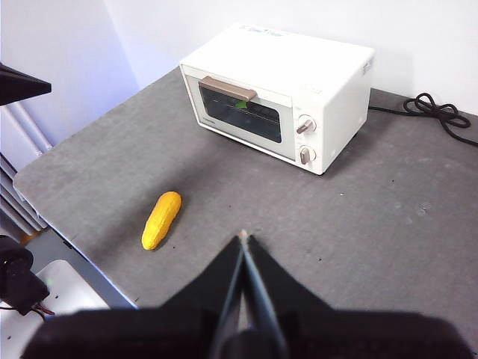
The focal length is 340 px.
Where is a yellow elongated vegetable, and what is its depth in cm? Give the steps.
Location: (162, 218)
Endpoints: (145, 249), (175, 191)
Size in pixels = √((175 - 145)² + (249 - 191)²) = 65 px
Real size ≈ 13.0 cm
Distance from the camera = focal length · real size / size in pixels = 340 · 13.0 / 65 = 68.0 cm
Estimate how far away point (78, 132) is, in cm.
95.8
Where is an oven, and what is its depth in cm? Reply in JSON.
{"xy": [280, 93], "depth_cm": 61.1}
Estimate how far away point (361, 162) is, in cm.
73.5
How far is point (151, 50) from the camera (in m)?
1.451
